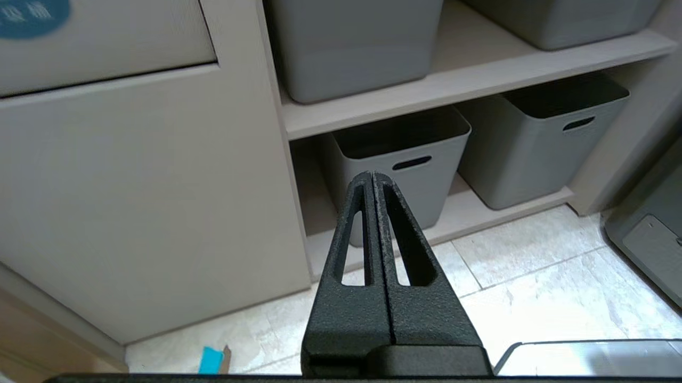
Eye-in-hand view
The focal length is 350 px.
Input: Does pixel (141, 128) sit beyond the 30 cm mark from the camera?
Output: Yes
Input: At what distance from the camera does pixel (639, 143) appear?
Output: 72.3 cm or so.
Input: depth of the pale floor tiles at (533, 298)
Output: The depth is 77.7 cm.
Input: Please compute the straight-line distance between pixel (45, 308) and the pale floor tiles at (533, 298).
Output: It comes to 92.9 cm.
